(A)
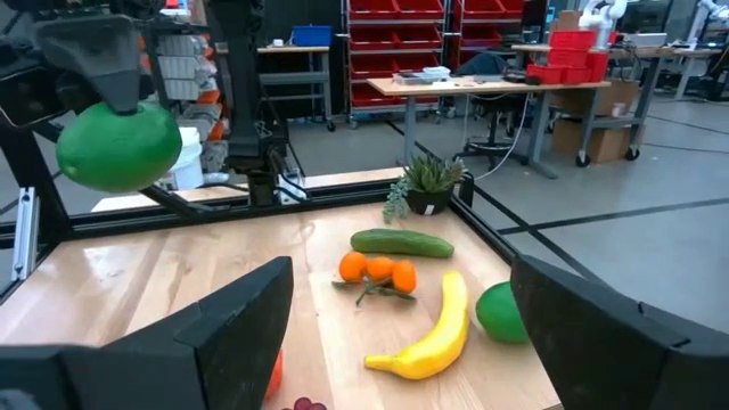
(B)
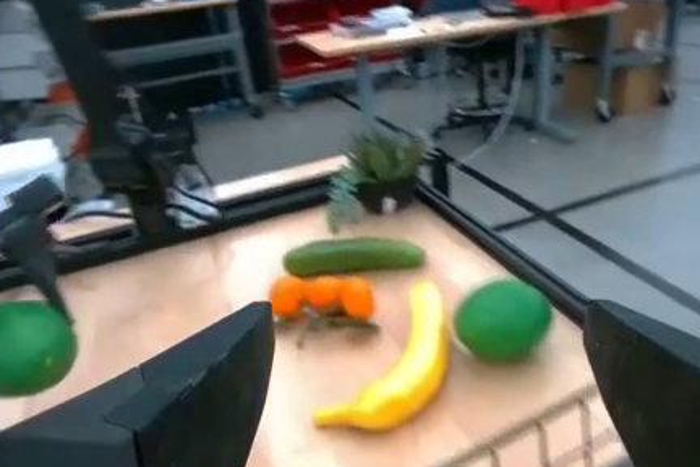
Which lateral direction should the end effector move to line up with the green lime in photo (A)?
left
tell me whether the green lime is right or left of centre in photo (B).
left
